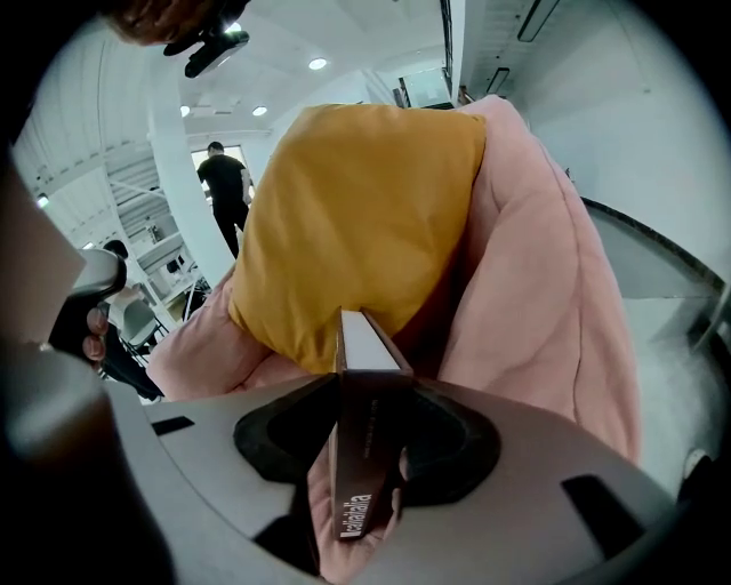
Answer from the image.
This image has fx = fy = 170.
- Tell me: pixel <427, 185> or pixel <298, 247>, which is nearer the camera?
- Pixel <427, 185> is closer.
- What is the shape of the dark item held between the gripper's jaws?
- A thin rectangular box shape
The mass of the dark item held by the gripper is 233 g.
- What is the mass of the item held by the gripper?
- 233 g
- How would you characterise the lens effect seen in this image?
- Wide-angle fisheye distortion with dark corners
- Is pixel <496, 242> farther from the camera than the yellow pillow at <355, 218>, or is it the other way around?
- The yellow pillow at <355, 218> sits farther back.
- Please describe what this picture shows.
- A gripper holds a slim, dark rectangular item in front of a yellow pillow resting on soft pink upholstery, with people visible in the background of a white room.
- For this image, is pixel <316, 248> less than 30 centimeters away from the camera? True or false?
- True
